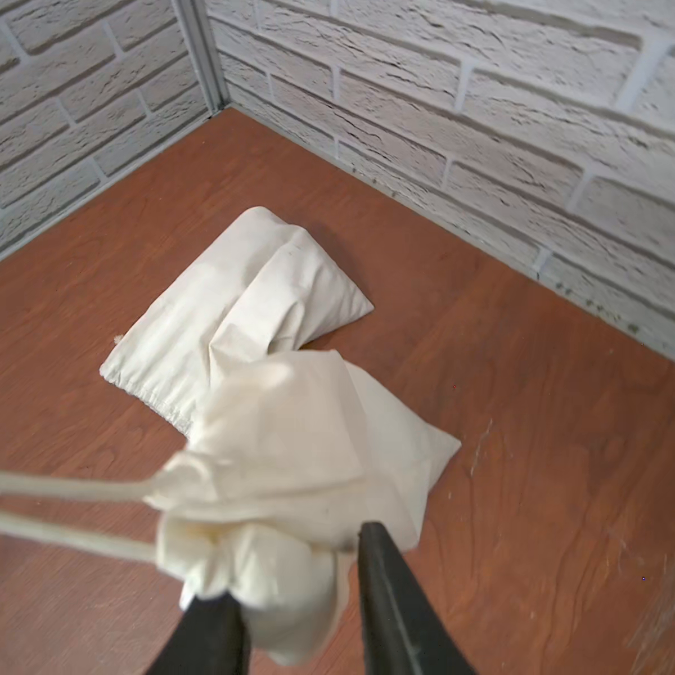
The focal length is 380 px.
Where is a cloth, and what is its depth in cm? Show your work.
Pixel: (264, 293)
Edges: (149, 405), (321, 248)
Apparent span = √((321 − 149)² + (405 − 248)²) = 233 px
Actual span ≈ 22.8 cm
Depth = focal length × actual span ÷ apparent span = 380 × 22.8 ÷ 233 = 37.2 cm
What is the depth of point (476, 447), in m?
0.345
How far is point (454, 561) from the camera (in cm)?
30.3
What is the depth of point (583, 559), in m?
0.294
